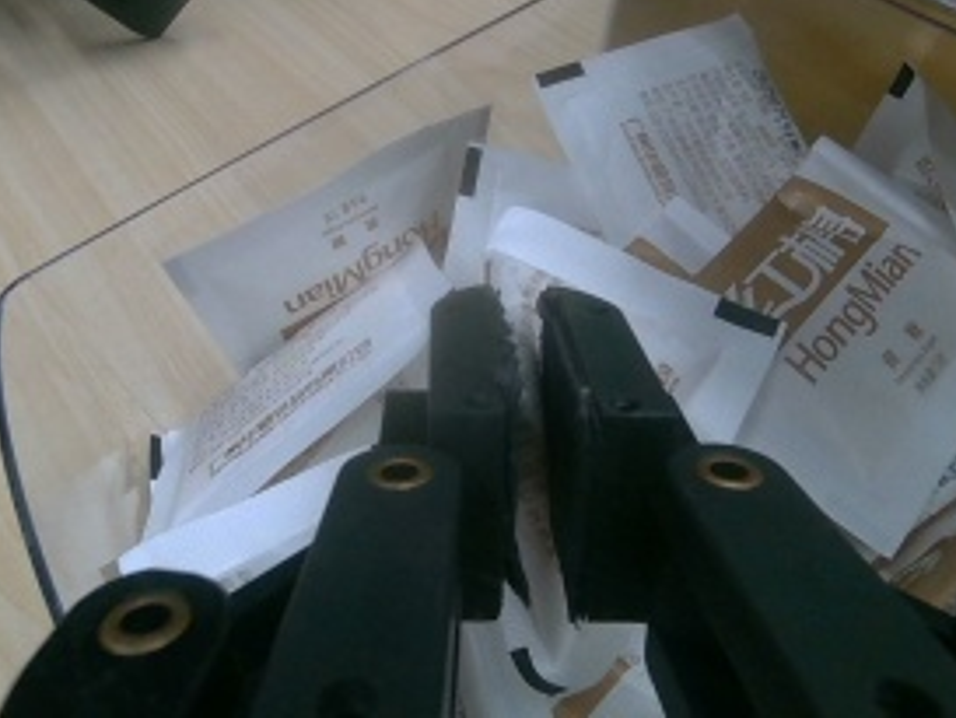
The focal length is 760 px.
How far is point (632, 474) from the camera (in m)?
0.076
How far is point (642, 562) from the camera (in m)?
0.078
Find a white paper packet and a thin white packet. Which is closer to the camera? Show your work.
White paper packet: at (905, 341), depth ~ 12.5 cm
Thin white packet: at (667, 113), depth ~ 15.3 cm
Depths: 12.5 < 15.3
Answer: white paper packet
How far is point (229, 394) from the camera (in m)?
0.154
